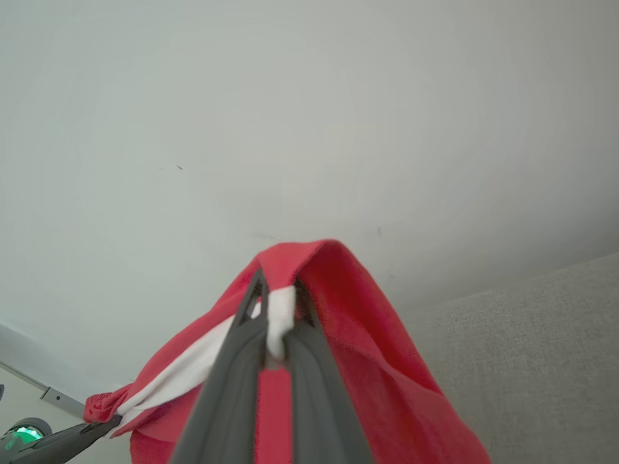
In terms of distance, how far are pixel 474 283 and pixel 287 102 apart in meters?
0.359

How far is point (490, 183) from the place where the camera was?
1.274ft

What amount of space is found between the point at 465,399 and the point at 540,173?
0.871 ft

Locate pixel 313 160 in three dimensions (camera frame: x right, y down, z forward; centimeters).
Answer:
(0.4, -9.4, 42.6)

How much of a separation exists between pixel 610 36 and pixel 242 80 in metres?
0.354

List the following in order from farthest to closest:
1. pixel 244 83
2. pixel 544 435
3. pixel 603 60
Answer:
pixel 244 83
pixel 603 60
pixel 544 435

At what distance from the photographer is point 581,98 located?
12.68 inches

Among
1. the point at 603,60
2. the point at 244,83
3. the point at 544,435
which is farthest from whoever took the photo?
the point at 244,83

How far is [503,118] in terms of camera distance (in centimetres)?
34.8

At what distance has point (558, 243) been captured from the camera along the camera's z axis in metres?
0.410

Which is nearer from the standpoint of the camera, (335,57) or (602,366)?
(602,366)

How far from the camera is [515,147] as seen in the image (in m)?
0.360

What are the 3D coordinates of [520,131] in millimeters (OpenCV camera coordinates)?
(215, -102, 351)

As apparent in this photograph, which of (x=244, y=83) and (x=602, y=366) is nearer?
(x=602, y=366)

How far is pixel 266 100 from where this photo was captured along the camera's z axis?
399mm

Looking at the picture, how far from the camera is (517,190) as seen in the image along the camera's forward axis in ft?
1.265

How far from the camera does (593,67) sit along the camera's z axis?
0.306m

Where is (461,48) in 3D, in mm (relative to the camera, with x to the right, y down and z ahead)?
(142, -173, 323)

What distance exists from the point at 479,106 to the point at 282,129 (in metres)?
0.217

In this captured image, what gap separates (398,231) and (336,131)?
0.161 m

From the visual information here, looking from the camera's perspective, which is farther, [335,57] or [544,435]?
[335,57]

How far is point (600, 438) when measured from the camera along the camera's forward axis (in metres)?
0.170

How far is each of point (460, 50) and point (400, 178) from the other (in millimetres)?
141
